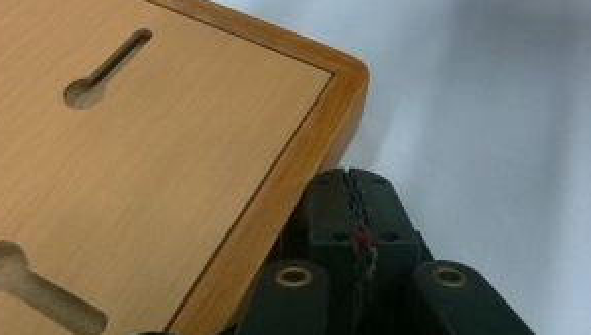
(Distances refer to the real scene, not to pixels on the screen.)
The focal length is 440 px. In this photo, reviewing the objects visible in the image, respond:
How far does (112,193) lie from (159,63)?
0.034 metres

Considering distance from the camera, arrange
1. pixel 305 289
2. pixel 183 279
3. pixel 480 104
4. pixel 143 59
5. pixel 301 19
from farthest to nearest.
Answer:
pixel 301 19 > pixel 480 104 > pixel 143 59 > pixel 183 279 > pixel 305 289

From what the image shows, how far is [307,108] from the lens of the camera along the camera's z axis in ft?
0.331

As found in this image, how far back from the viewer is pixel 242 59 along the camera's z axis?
0.107m

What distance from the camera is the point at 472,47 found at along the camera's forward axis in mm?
151

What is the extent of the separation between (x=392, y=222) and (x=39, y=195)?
0.069 meters

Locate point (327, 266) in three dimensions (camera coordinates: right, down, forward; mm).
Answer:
(5, 16, 71)

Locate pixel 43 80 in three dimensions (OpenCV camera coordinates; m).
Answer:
(-0.058, -0.020, 0.104)

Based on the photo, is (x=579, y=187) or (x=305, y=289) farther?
(x=579, y=187)

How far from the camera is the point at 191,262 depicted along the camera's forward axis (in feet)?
0.269

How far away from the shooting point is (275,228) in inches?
3.37

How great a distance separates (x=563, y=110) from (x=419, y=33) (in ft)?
0.174

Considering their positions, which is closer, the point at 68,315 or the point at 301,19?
the point at 68,315

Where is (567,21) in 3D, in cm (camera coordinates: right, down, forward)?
(9.8, -5.2, 15.8)

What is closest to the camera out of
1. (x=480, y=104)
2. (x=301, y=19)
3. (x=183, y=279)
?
(x=183, y=279)

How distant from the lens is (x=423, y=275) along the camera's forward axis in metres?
0.065

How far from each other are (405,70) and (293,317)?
0.109 metres

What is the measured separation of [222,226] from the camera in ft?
0.282

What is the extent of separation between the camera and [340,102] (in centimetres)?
10.2

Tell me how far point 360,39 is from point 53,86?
0.313ft

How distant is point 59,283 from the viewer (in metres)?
0.080

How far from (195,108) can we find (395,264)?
5.6 cm
